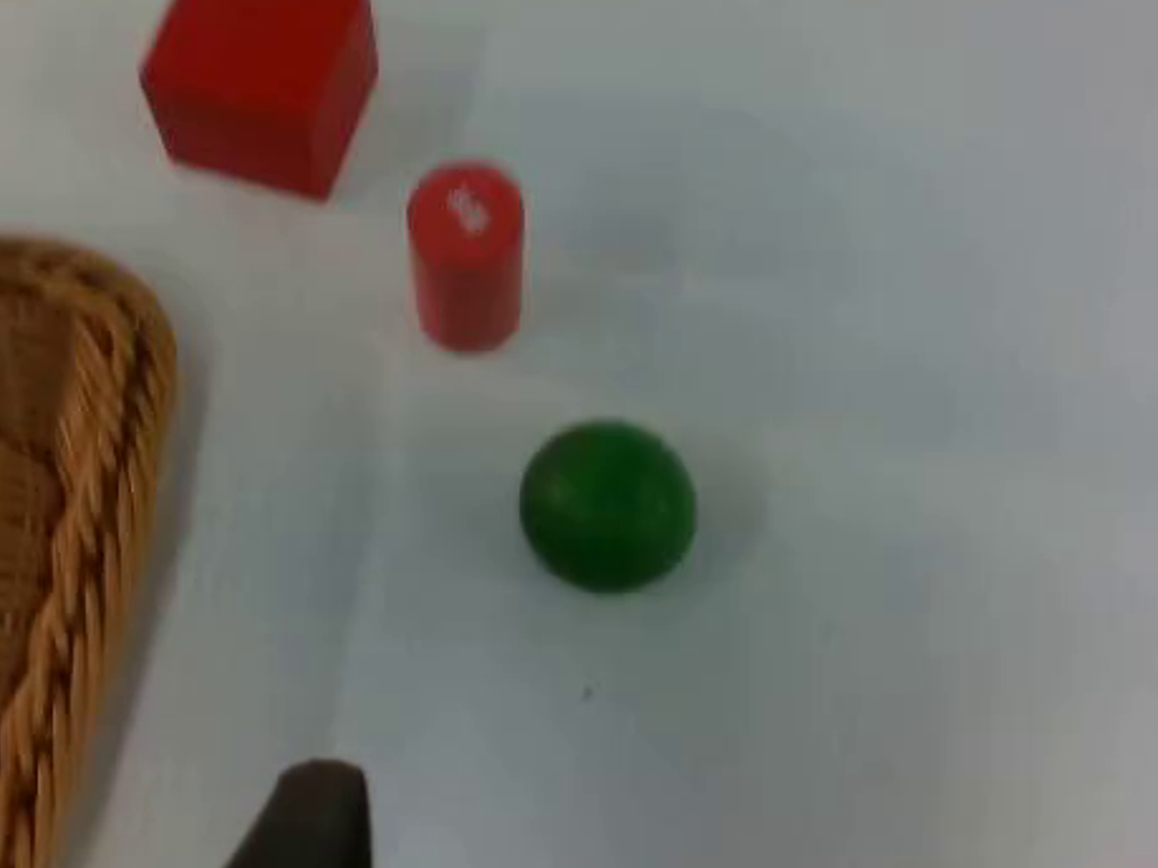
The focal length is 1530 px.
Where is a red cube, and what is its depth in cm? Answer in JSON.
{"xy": [263, 66], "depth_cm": 40.6}
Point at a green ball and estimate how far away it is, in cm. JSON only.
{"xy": [609, 503], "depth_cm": 36.8}
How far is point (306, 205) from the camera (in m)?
0.443
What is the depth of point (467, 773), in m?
0.380
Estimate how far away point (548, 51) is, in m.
0.460
